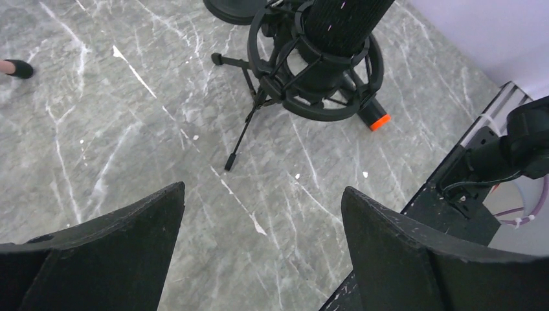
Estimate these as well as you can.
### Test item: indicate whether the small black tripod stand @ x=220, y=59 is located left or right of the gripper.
Left.

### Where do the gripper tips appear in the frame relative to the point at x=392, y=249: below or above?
Above.

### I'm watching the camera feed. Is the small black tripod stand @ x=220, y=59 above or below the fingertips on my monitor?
Above.

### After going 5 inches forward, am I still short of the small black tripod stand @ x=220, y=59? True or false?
True.

